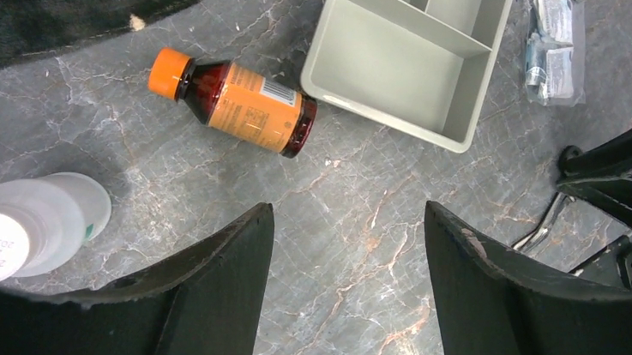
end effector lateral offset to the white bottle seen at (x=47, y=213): left: 13.4cm
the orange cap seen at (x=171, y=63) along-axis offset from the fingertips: 10.1cm
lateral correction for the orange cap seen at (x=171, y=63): left
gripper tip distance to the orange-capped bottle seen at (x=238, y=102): 11.2cm
